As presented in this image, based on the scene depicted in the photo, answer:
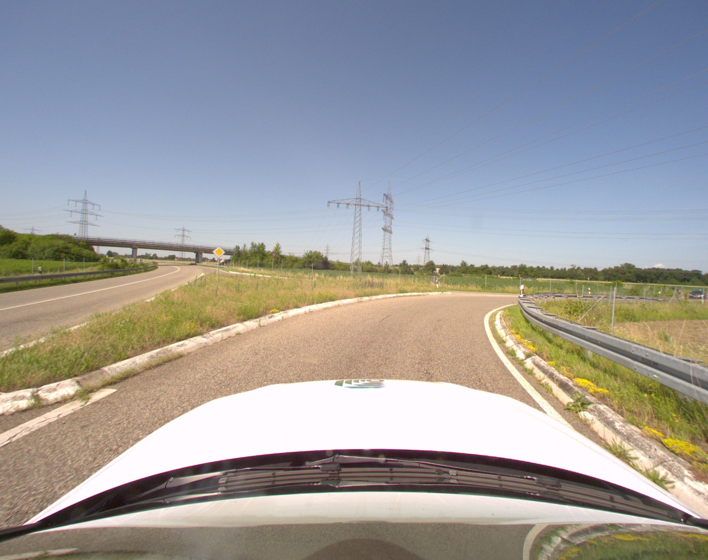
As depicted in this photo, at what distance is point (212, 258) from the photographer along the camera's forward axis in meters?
20.5

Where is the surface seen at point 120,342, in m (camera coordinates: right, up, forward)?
(-3.62, -0.95, 4.79)

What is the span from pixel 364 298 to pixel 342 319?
19.6 ft

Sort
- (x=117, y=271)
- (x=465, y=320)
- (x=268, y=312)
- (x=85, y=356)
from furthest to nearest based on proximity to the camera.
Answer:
(x=117, y=271), (x=465, y=320), (x=268, y=312), (x=85, y=356)

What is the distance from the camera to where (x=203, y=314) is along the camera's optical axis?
6.63 m

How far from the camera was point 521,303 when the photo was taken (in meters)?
10.4

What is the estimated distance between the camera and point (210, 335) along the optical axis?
594 centimetres

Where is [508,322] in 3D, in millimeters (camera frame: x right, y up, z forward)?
(4590, -1226, 9073)

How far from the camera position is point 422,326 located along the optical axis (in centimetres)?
827

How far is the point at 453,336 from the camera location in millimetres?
7304

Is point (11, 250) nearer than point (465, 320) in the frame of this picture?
No

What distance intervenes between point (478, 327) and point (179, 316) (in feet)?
24.8

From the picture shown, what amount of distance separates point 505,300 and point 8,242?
117871 mm

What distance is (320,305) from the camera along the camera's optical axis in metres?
10.8

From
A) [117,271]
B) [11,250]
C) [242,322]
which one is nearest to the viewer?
[242,322]

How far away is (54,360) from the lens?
399 cm

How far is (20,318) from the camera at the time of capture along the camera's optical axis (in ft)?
29.5

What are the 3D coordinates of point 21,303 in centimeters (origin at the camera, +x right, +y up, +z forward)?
(-1376, -93, 1273)

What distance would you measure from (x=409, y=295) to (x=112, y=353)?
1596 cm

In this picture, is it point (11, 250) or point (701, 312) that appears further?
point (11, 250)

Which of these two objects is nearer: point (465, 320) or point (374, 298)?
point (465, 320)

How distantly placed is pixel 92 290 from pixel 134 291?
11.1 feet

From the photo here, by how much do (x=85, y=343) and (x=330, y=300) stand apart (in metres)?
8.31
